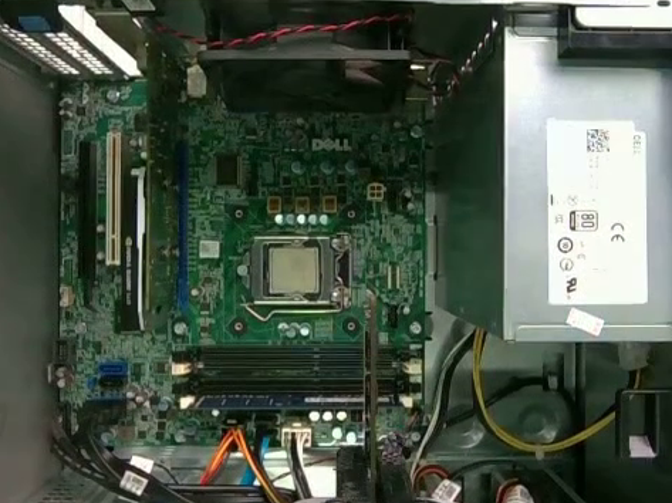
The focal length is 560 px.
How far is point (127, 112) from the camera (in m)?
0.375
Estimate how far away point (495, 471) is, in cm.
38.1
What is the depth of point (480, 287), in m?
0.275
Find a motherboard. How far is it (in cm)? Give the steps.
Location: (230, 242)
Endpoints: (61, 252), (425, 252)
Size in the image = 425 − 61 = 364 px
True size ≈ 24.3 cm
Distance from the camera = focal length × true size / size in the image = 560 × 24.3 / 364 = 37.4 cm
